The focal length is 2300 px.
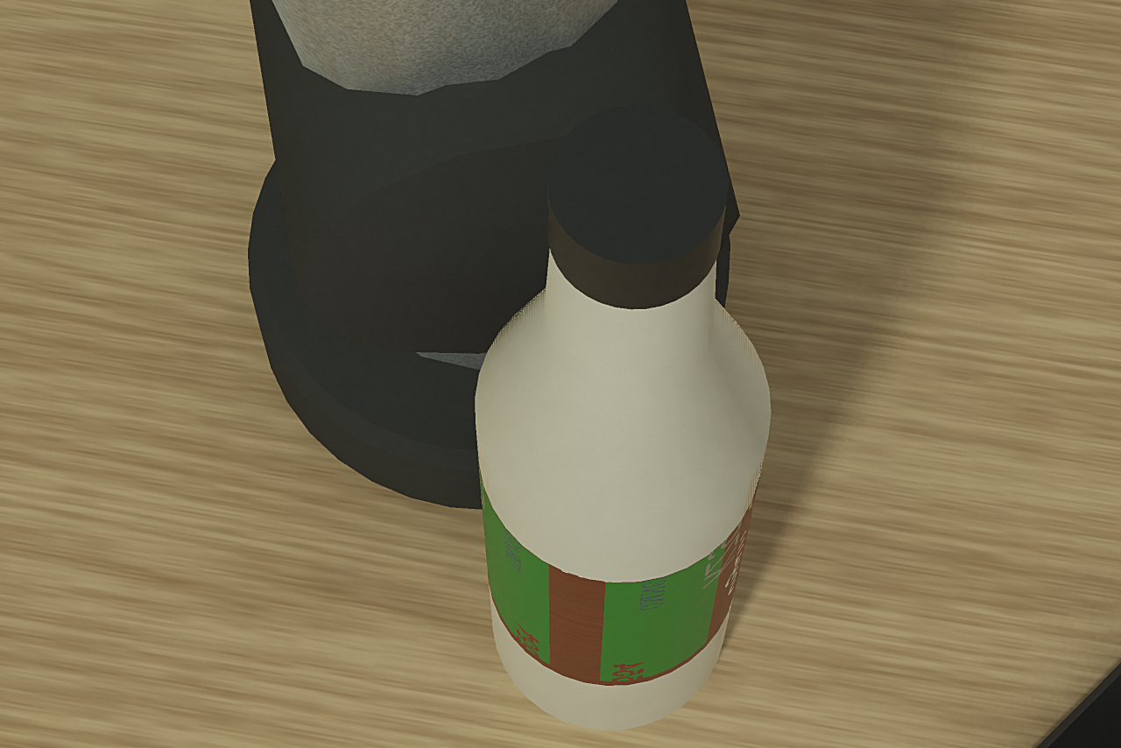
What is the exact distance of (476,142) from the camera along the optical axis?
44.9cm

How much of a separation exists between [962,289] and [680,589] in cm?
17.9

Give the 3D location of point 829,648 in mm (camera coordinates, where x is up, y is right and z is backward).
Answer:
(-70, 69, -589)

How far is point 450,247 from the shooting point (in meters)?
0.483

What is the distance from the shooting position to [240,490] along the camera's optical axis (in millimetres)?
606

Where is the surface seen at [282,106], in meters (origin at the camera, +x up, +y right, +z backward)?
(0.057, -0.059, -0.487)

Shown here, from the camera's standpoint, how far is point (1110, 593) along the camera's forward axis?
59.5 cm

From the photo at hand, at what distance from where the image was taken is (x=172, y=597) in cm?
59.4

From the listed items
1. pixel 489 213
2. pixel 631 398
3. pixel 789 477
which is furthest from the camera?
pixel 789 477

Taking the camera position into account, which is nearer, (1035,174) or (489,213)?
(489,213)

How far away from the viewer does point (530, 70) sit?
0.456 meters

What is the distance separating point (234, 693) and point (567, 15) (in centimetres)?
21.8

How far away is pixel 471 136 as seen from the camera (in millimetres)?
450

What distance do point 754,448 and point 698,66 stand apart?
0.088 m

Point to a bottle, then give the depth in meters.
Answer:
(621, 432), 0.430 meters

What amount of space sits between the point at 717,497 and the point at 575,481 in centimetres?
3.0

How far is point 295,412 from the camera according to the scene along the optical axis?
60.9cm

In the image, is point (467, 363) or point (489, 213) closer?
point (489, 213)
